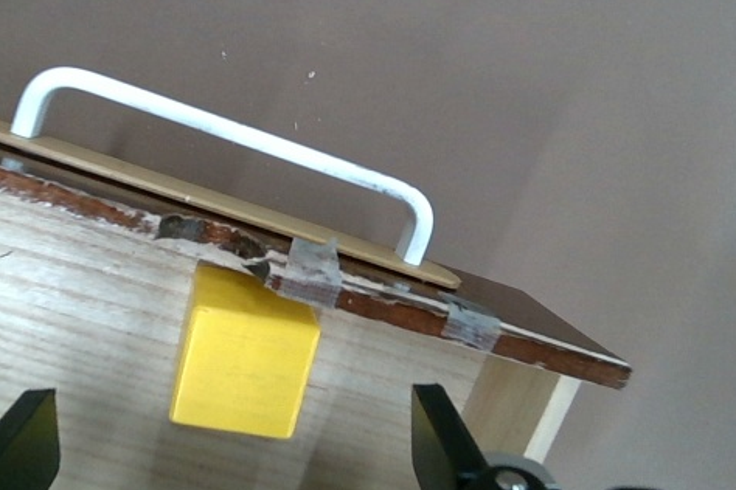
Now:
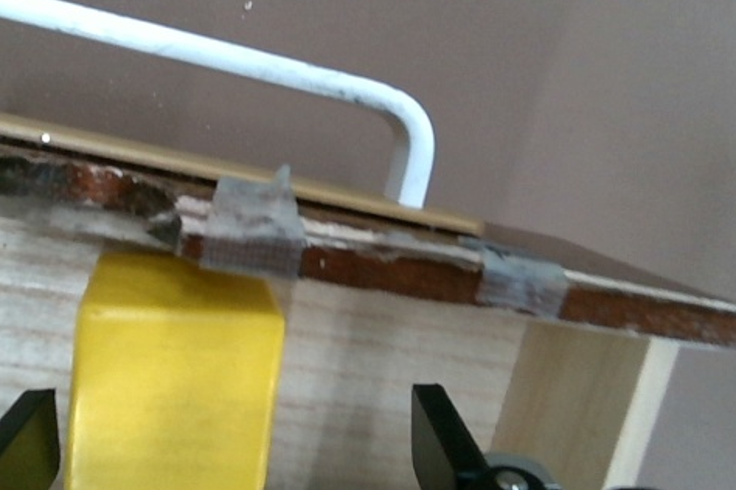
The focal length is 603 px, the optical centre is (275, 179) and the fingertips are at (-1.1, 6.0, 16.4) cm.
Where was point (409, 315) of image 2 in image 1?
[402, 334]
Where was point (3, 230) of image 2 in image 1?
[134, 242]
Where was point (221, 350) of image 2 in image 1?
[278, 344]
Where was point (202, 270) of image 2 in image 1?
[277, 295]
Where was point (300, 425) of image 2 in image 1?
[316, 400]
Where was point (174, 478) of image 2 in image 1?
[237, 419]
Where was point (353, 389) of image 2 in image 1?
[357, 381]
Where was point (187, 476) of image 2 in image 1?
[245, 419]
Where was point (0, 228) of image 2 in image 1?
[132, 241]
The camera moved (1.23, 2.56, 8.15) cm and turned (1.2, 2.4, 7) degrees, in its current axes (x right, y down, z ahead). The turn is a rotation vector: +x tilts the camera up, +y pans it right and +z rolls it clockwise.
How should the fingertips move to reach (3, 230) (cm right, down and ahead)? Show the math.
In image 1: (134, 242)
Lens distortion: small
Without the rotation = (134, 242) rotated by (-1.2, -2.4, -7) degrees = (116, 274)
Shift in x = 116 - 3 = 113 px
Pixels from centre = 116 - 275 = -159 px
Depth = (focal length * move right - pixels from centre * move ahead) / shift = (603 * 1.23 - (-159) * 8.15) / 113 = (741.69 - (-1295.85)) / 113 = 2037.54 / 113 = 18.0 cm
Right of the camera = (x - centre x) * depth / focal length = (3 - 275) * 18.0 / 603 = -8.1 cm
Down from the camera = (y - centre y) * depth / focal length = (230 - 179) * 18.0 / 603 = 1.5 cm
Offset = (right, down, depth) - fingertips = (-8.1, 1.5, 18.0) - (-1.1, 6.0, 16.4) = (-7.0, -4.5, 1.6) cm
Would the fingertips close on that exact spot? no
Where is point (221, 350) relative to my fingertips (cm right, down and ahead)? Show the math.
In image 1: (278, 344)
Lens distortion: small
Without the rotation = (278, 344) rotated by (-1.2, -2.4, -7) degrees = (274, 358)
Shift in x = 274 - 221 = 53 px
Pixels from centre = 274 - 275 = -1 px
Depth = (focal length * move right - pixels from centre * move ahead) / shift = (603 * 1.23 - (-1) * 8.15) / 53 = (741.69 - (-8.15)) / 53 = 749.84 / 53 = 14.1 cm
Right of the camera = (x - centre x) * depth / focal length = (221 - 275) * 14.1 / 603 = -1.3 cm
Down from the camera = (y - centre y) * depth / focal length = (350 - 179) * 14.1 / 603 = 4.0 cm
Offset = (right, down, depth) - fingertips = (-1.3, 4.0, 14.1) - (-1.1, 6.0, 16.4) = (-0.2, -2.0, -2.3) cm
Would the fingertips close on that exact spot? no
